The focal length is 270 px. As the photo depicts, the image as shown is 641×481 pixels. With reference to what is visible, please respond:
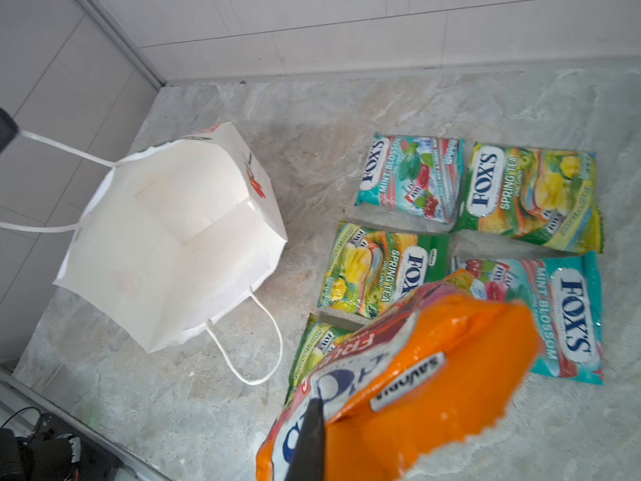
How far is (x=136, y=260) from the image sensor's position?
1.163ft

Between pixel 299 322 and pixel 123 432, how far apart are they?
0.336m

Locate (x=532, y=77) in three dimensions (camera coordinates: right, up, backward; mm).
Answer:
(336, 239, -439)

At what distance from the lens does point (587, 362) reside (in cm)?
27.6

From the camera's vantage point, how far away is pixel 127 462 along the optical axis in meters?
0.403

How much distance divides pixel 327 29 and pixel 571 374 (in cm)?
61.7

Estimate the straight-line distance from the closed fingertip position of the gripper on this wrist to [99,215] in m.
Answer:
0.296

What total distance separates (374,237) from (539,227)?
0.204 m

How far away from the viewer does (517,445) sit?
0.282 m

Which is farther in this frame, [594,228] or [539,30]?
[539,30]

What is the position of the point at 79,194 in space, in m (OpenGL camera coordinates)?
(-0.582, 0.104, -0.673)

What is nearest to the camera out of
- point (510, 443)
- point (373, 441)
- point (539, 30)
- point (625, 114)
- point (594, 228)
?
point (373, 441)

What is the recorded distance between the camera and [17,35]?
559 millimetres

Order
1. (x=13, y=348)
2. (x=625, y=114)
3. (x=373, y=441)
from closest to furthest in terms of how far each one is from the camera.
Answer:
(x=373, y=441) → (x=625, y=114) → (x=13, y=348)

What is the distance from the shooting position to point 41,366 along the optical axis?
530mm

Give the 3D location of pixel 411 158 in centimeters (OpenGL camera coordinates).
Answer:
(14.0, 11.6, -42.0)

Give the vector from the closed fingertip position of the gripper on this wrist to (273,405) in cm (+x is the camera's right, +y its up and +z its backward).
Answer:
(-6.7, -16.4, -28.1)

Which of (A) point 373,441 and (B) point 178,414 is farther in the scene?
(B) point 178,414

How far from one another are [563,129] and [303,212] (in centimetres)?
40.3

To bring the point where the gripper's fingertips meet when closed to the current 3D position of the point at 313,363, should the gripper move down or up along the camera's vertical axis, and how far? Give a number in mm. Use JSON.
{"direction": "down", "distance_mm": 95}

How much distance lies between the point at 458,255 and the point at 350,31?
1.406ft

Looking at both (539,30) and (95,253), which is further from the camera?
(539,30)

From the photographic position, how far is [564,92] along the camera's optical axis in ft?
1.361

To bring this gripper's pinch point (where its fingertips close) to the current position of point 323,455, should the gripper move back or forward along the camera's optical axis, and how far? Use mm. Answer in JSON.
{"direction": "back", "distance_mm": 28}

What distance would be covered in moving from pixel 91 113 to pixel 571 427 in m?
1.026

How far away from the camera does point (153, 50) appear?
70.8cm

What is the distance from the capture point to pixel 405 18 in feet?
1.560
